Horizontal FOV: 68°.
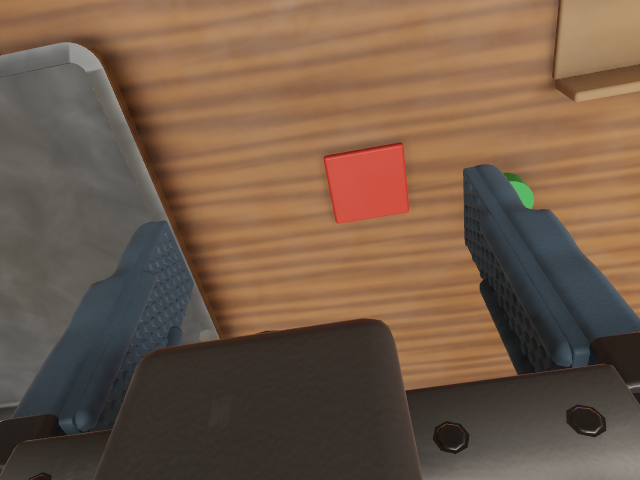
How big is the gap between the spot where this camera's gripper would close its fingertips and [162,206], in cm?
33.6

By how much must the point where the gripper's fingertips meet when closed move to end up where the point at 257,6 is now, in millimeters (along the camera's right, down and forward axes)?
(-52, -194, 243)

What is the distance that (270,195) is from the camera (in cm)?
50.4

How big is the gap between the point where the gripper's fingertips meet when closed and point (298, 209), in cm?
35.7

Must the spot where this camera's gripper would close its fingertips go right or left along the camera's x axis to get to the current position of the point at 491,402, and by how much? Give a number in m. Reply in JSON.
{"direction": "right", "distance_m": 0.025}

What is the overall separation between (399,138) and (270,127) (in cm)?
12.7

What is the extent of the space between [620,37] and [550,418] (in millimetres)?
462

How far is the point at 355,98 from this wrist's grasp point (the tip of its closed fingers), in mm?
318

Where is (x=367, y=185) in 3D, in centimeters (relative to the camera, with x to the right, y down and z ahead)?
(4.9, -5.6, 48.9)

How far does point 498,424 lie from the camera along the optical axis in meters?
0.065

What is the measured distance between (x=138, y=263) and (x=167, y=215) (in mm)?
345

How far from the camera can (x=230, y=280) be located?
0.568 m

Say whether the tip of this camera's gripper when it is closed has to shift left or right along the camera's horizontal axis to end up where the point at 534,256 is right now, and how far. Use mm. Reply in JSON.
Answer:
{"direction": "right", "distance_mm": 48}

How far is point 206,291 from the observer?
22.70 inches

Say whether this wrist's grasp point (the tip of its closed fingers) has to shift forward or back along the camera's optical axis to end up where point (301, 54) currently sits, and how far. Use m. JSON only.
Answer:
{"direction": "forward", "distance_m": 0.265}

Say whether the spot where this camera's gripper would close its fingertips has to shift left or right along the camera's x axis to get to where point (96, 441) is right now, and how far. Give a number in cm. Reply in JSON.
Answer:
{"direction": "left", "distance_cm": 3.5}

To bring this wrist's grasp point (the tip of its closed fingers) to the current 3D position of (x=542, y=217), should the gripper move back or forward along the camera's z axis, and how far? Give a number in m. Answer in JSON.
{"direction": "back", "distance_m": 0.041}

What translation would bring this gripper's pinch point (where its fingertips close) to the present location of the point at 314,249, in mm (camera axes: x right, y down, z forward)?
(-6, 14, 386)

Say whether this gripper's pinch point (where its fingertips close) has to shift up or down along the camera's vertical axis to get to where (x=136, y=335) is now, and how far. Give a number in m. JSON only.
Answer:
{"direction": "down", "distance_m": 0.028}

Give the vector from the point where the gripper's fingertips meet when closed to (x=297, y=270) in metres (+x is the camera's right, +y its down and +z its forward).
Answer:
(-0.026, 0.039, 0.402)
